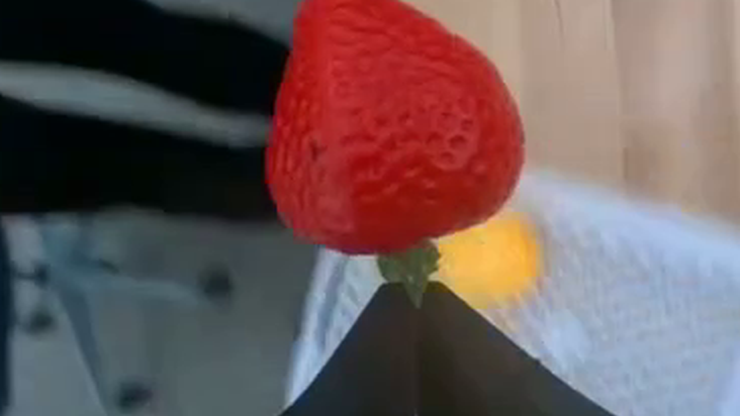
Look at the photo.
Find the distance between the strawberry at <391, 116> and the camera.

0.084 metres or so.

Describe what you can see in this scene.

A dark gripper holds up a red toy-like fruit by its green stem. Behind it are a white textured container or cloth with a blurry yellow-orange object, and a light wooden surface. On the left there are black shapes and what looks like a grey floor with the base of some furniture.

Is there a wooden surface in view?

Yes, there is.

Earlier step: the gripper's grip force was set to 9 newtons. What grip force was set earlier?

9 newtons

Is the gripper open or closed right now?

The gripper is closed, with its tips together on the green stem.

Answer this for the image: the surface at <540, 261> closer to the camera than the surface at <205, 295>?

Yep

